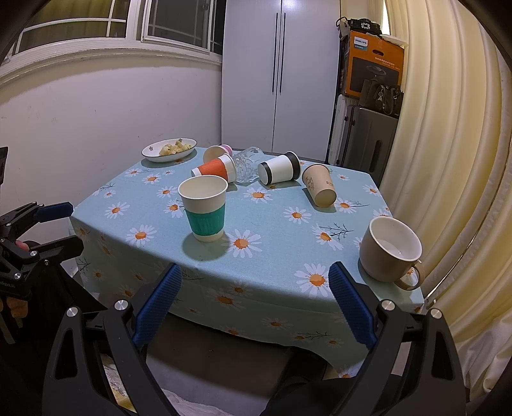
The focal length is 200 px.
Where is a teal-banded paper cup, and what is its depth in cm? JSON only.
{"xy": [203, 221], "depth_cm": 28.5}
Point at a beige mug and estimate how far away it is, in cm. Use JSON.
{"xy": [390, 259], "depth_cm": 21.0}
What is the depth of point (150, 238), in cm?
31.1
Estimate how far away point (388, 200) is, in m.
1.116
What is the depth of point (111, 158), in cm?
70.9
